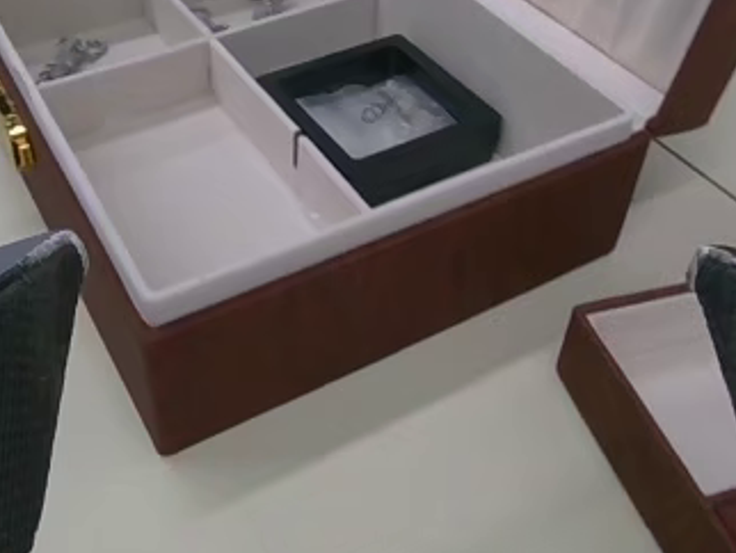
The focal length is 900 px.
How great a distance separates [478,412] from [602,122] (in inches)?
3.79

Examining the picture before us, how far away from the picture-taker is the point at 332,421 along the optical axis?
0.870 ft

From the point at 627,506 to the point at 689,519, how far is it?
0.084 ft

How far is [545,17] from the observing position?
13.03 inches

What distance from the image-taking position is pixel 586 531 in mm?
246

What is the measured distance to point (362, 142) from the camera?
0.336 m

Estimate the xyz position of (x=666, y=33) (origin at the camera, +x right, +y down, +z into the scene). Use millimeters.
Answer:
(97, -79, 289)

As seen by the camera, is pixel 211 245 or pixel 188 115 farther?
pixel 188 115

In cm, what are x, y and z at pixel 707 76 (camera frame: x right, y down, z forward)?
(10.6, -6.2, 27.8)

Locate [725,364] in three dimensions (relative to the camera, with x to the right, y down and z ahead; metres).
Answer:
(0.039, 0.010, 0.100)

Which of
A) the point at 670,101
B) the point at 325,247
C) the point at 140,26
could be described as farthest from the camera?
the point at 140,26

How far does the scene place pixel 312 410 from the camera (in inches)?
10.51

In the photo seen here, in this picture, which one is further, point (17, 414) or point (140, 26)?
point (140, 26)

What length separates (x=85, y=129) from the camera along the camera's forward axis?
1.106ft

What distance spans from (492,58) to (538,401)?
0.423 ft

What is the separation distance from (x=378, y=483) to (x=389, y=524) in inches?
0.48

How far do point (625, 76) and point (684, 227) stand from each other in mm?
63

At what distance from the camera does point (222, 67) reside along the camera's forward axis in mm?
345

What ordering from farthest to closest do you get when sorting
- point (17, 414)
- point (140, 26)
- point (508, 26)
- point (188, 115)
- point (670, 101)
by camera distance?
point (140, 26), point (188, 115), point (508, 26), point (670, 101), point (17, 414)

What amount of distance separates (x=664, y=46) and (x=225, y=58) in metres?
0.162

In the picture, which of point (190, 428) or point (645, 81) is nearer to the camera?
point (190, 428)

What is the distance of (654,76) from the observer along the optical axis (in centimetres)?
29.7

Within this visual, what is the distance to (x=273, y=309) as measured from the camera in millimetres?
236
